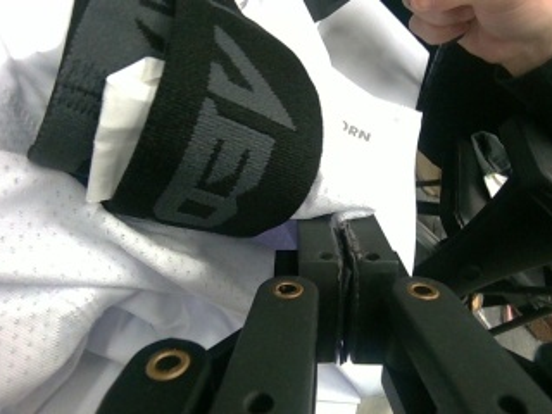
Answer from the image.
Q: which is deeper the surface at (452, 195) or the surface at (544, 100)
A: surface at (452, 195)
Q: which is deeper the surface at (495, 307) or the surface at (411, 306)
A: surface at (495, 307)
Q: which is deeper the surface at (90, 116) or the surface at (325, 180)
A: surface at (325, 180)
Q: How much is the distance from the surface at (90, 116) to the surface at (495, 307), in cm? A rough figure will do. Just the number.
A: 160
